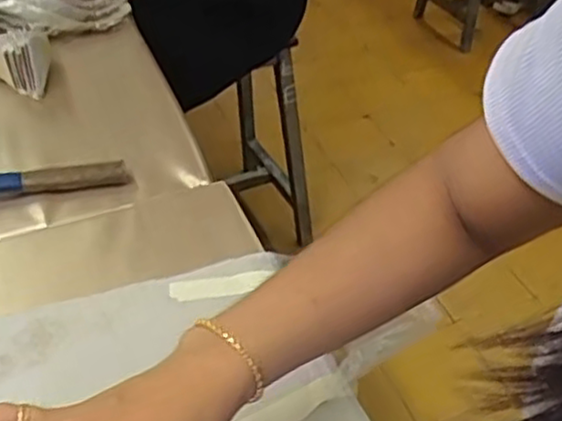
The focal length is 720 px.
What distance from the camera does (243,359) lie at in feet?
1.222

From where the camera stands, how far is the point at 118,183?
654 mm

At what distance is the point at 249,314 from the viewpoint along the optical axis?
1.282 ft

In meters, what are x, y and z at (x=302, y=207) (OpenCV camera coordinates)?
(0.050, -0.007, 1.678)

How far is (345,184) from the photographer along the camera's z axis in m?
1.883

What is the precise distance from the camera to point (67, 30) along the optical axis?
86.2 cm

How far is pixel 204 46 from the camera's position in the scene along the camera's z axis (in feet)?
3.776

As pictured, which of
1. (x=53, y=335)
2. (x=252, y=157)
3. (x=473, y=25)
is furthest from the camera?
(x=473, y=25)

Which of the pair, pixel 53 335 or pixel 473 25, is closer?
pixel 53 335

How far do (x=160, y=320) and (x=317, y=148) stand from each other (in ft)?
4.455

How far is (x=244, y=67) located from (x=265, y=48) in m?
0.054

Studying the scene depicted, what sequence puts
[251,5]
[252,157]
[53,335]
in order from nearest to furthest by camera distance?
1. [53,335]
2. [251,5]
3. [252,157]

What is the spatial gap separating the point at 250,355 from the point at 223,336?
0.058 feet

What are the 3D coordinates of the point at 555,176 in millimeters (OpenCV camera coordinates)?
(124, -15, 329)

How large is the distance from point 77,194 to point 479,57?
193.8 cm

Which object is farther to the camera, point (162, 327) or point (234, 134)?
point (234, 134)

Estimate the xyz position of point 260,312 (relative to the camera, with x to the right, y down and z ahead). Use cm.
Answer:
(-1.1, 5.6, 39.1)

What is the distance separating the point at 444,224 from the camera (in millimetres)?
426

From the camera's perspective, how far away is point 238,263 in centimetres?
56.5

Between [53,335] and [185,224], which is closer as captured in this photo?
[53,335]

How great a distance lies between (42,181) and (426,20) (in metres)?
2.052

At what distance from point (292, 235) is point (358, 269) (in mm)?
1285

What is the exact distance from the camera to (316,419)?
0.457 metres
